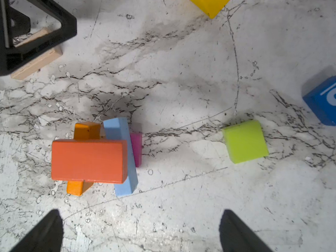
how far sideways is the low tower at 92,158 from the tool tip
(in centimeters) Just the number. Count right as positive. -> -3.6
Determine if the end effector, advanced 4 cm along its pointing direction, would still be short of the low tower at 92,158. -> yes
